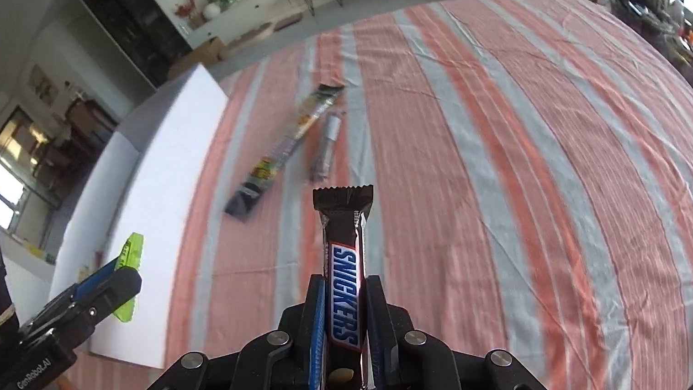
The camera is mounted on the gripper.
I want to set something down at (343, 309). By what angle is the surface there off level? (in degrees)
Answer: Roughly 18 degrees
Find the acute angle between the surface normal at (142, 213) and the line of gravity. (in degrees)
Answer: Roughly 87 degrees
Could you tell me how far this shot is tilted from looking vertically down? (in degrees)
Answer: Roughly 39 degrees
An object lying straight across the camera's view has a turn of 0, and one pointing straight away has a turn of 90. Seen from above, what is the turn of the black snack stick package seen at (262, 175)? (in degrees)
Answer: Roughly 57 degrees
